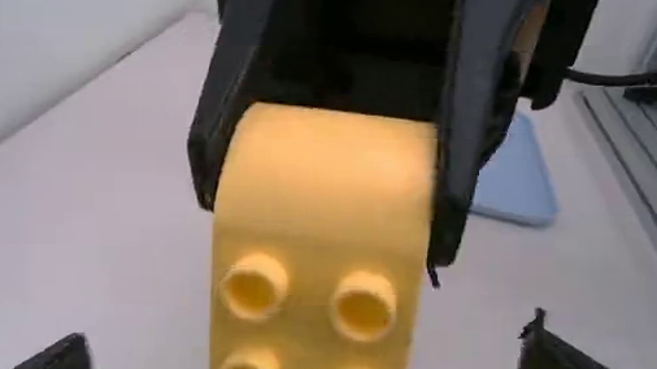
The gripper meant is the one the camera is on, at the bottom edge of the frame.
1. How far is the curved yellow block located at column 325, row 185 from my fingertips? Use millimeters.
38
